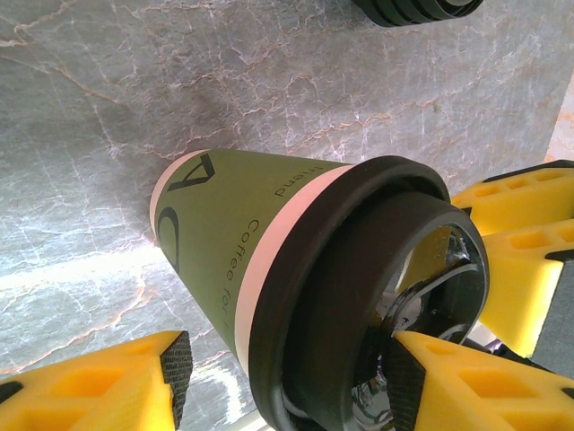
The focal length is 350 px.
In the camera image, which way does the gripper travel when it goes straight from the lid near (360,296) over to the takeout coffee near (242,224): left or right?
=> Left
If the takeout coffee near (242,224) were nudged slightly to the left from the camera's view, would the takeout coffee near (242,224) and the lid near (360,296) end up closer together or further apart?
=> Further apart
